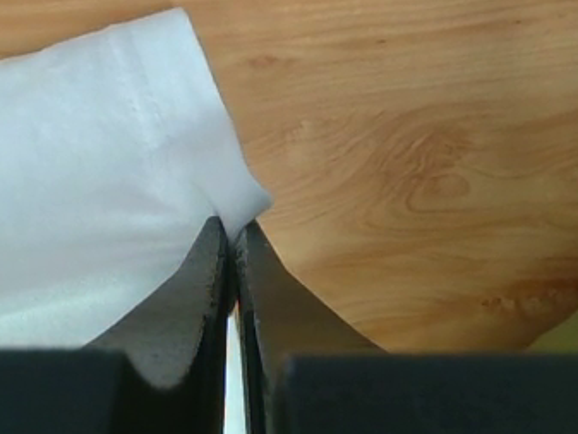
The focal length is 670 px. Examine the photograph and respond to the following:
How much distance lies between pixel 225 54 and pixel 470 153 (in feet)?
0.31

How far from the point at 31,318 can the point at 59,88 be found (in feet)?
0.25

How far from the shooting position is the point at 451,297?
0.25m

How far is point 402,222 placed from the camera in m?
0.24

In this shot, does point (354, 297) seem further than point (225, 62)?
Yes

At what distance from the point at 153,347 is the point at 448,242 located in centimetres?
18.3

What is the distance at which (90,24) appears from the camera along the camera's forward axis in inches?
8.33

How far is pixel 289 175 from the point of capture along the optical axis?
0.762 feet

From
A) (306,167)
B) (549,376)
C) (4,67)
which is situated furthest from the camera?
(306,167)

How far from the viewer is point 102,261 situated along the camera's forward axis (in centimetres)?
22.3

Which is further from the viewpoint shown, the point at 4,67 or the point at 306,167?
the point at 306,167

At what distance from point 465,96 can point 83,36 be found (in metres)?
0.14

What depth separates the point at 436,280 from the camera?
0.25 m

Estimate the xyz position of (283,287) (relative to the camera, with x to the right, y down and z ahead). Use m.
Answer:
(-0.001, 0.011, 0.104)

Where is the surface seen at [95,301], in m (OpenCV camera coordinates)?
(-0.066, 0.028, 0.226)

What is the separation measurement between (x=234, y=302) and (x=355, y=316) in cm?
15.3

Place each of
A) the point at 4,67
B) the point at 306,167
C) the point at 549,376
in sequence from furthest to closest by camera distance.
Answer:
the point at 306,167 → the point at 4,67 → the point at 549,376

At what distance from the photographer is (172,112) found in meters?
0.22

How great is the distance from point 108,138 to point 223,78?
0.04m

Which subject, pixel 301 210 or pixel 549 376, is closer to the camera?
pixel 549 376

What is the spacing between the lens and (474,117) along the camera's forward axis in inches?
9.54

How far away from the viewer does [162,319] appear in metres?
0.09

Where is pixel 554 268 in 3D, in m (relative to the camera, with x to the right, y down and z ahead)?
(0.098, 0.018, 0.256)
